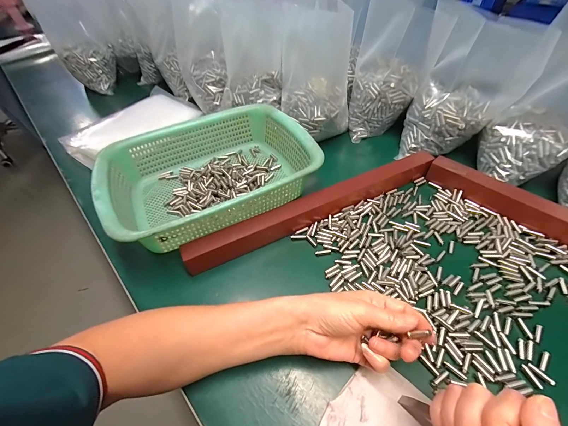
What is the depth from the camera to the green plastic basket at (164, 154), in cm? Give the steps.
Opposite edges: (96, 212), (314, 139)
Physical size across the line of sight ≈ 35.6 cm
Size in the image = √((314 - 96)² + (212 - 139)²) = 230 px
Focal length ≈ 270 px
Depth = focal length × physical size / size in the image = 270 × 35.6 / 230 = 41.8 cm
